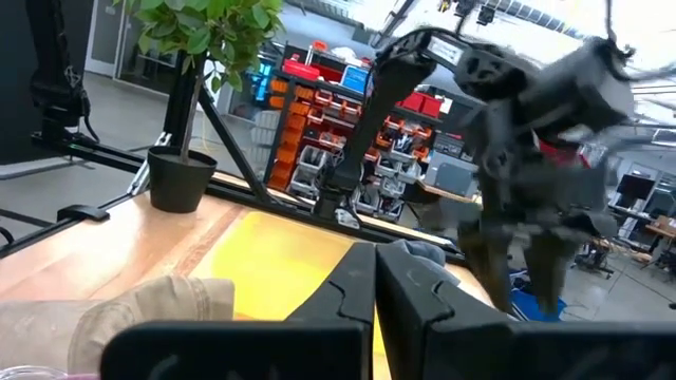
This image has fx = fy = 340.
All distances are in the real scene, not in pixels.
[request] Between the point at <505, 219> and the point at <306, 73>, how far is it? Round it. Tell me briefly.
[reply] 220 cm
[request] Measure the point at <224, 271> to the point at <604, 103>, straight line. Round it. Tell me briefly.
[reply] roughly 45 cm
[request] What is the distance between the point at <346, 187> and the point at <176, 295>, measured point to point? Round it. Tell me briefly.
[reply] I get 47 cm.
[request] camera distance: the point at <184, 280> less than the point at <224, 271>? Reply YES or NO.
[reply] YES
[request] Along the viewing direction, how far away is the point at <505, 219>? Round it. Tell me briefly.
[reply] I'd say 30 cm.
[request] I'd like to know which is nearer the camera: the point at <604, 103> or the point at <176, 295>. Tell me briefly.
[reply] It's the point at <604, 103>.
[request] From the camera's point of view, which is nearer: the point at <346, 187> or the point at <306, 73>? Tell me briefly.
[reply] The point at <346, 187> is nearer the lens.
